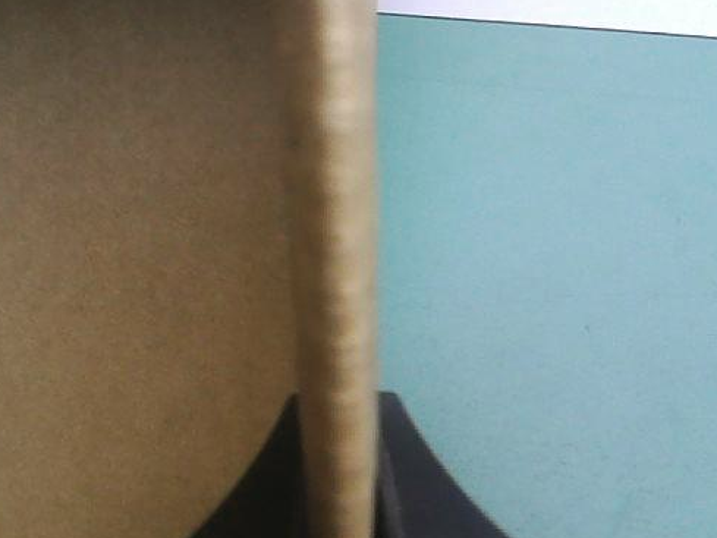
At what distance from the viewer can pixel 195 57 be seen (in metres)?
0.158

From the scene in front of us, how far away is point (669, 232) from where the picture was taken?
1.416 ft

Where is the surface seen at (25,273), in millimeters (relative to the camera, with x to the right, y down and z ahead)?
(-80, 1, 172)

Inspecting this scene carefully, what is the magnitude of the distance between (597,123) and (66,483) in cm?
39.0

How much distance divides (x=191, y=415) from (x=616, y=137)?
36.9 centimetres

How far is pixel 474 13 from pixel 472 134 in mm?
101

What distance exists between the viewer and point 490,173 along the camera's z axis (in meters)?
0.455

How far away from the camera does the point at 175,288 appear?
0.169 metres

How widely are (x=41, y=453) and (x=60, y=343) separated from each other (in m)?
0.029

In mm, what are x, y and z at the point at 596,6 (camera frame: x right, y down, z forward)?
(161, -179, 500)

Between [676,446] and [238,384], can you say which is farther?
[676,446]

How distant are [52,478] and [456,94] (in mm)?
374

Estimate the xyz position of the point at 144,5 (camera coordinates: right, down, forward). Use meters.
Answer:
(-0.047, -0.058, 0.157)

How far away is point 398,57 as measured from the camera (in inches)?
19.63

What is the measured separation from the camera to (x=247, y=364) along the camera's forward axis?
0.170 meters

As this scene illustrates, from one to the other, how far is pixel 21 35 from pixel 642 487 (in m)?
0.348

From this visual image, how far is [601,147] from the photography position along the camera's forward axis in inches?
18.03

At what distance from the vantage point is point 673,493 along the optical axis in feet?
1.229

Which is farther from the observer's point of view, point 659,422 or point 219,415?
point 659,422

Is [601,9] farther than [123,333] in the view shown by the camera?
Yes

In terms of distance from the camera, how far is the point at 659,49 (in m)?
0.488
